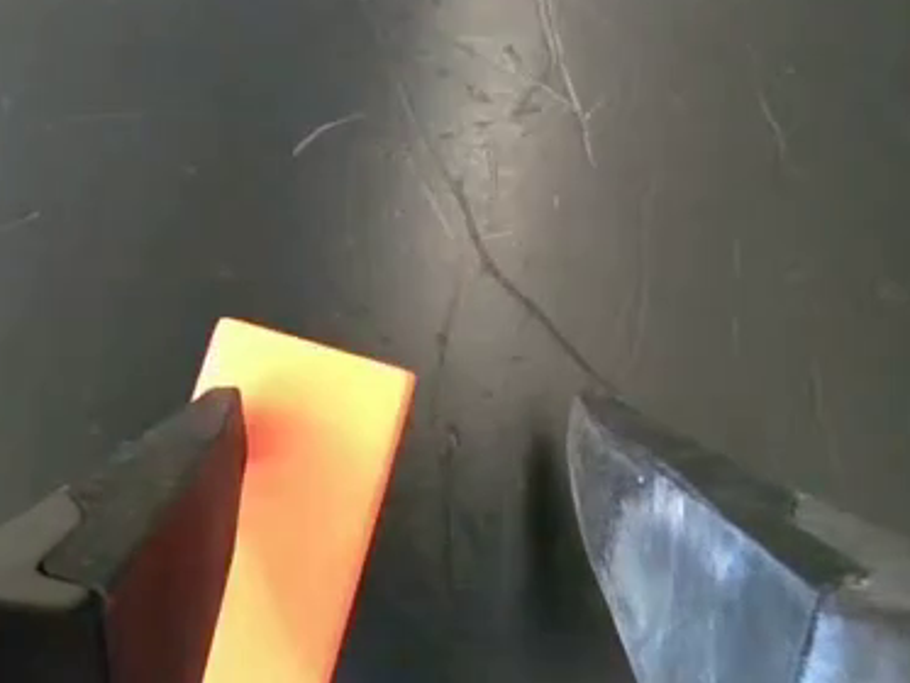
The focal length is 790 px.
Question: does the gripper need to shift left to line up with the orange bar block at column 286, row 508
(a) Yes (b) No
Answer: a

